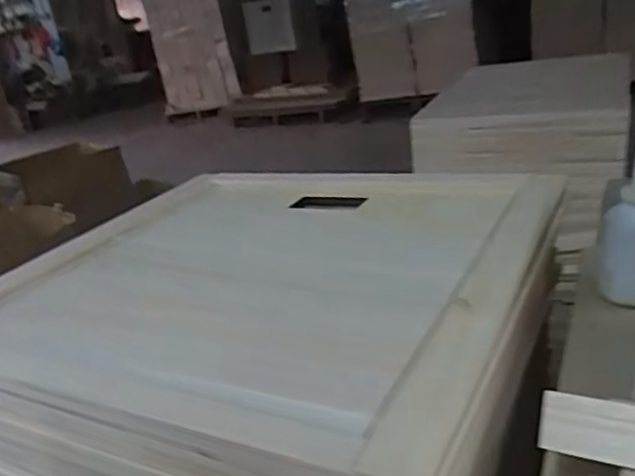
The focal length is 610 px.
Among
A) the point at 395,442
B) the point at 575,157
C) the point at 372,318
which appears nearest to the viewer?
the point at 395,442

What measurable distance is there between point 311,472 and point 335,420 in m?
0.036

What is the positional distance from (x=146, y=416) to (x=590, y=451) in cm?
26.8

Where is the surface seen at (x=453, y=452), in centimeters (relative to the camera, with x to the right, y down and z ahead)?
(7.1, 11.3, 32.5)

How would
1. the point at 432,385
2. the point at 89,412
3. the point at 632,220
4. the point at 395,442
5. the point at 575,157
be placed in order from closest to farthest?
the point at 395,442 < the point at 432,385 < the point at 89,412 < the point at 632,220 < the point at 575,157

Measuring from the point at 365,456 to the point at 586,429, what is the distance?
14.7 centimetres

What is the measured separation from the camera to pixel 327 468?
0.310 metres

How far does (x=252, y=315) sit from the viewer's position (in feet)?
1.606

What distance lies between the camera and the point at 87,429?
413 millimetres

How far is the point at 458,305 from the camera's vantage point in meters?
0.435

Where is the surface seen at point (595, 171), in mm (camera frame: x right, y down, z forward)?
(588, -141, 1315)

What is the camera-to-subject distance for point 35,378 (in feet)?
1.391

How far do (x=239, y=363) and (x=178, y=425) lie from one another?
0.071m

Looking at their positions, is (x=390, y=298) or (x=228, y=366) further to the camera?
(x=390, y=298)

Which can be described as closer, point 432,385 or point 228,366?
point 432,385

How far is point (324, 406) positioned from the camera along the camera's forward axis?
0.359m

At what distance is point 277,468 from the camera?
329mm

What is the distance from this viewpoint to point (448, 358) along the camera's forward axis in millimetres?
373

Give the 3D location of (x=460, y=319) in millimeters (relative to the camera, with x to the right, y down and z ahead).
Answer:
(96, 54, 412)

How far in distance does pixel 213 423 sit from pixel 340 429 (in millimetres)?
74

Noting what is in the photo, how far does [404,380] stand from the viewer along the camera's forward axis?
0.368 m

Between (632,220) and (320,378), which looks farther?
(632,220)

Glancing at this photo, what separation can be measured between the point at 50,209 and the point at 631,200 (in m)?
1.725
